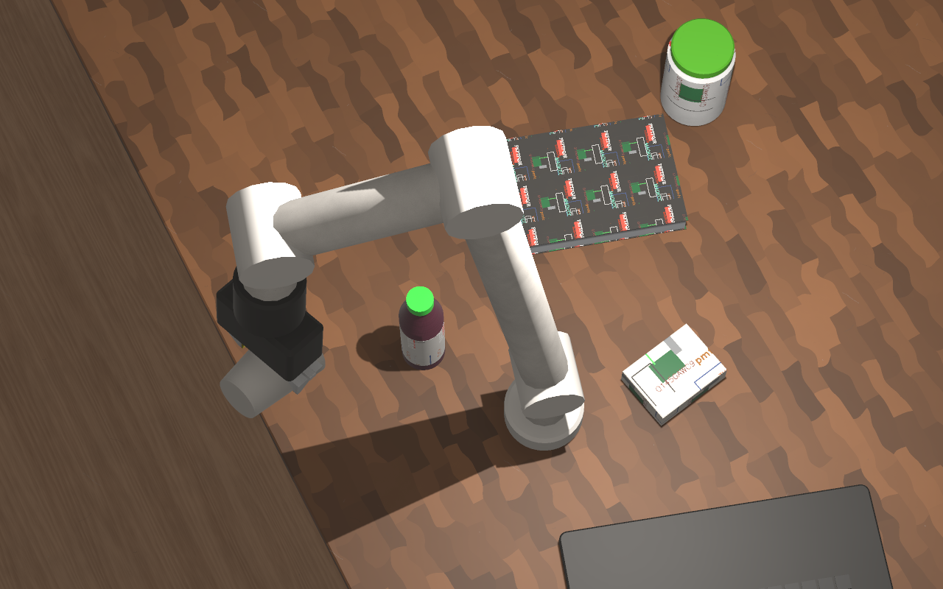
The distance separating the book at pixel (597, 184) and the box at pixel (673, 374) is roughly 0.25 m.
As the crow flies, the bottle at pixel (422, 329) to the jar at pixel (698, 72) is 0.44 m.
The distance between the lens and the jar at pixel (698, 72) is 2.51 m.
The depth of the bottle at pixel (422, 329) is 2.41 m.
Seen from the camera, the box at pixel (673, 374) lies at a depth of 2.48 m.
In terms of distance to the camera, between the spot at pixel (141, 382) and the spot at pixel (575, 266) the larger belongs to the spot at pixel (141, 382).
